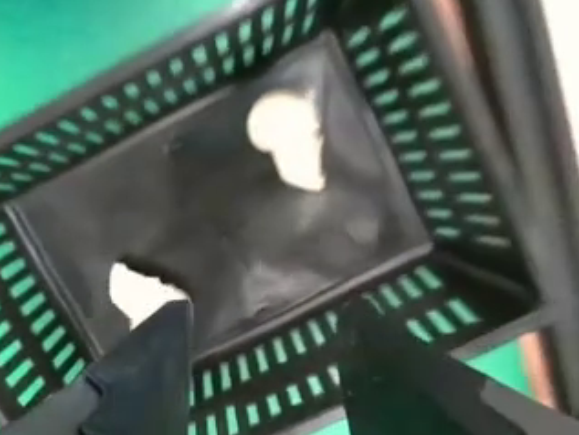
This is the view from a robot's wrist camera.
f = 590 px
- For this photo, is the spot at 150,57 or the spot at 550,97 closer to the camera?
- I'd say the spot at 150,57.
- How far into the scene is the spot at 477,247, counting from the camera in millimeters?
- About 191 millimetres.
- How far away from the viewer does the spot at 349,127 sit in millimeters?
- I'd estimate 205 millimetres.
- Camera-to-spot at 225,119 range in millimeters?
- The spot at 225,119 sits about 198 millimetres away.
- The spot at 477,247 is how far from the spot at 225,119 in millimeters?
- It comes to 90 millimetres.
